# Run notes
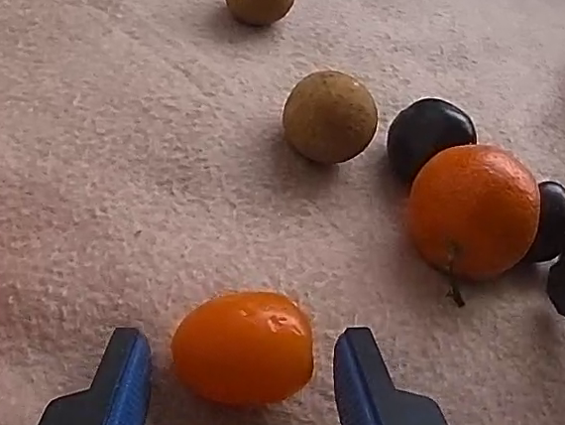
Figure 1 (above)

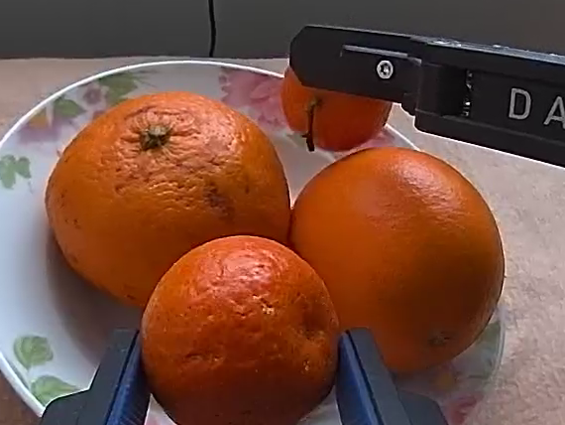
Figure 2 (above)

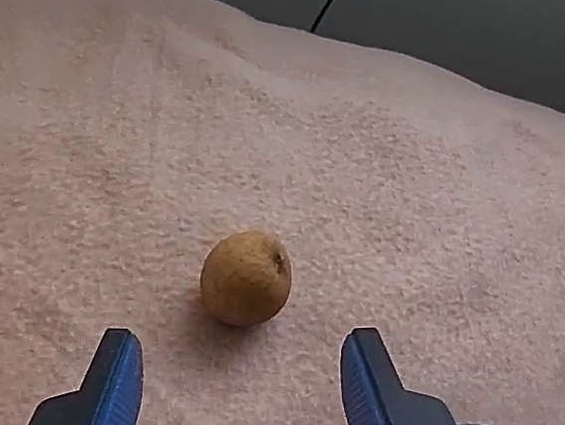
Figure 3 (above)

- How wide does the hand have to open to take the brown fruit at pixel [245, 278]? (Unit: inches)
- 1.0in.
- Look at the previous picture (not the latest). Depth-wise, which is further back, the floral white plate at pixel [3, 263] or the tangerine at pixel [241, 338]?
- The floral white plate.
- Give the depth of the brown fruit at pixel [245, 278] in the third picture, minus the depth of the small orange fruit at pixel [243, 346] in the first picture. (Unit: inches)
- 1.7in.
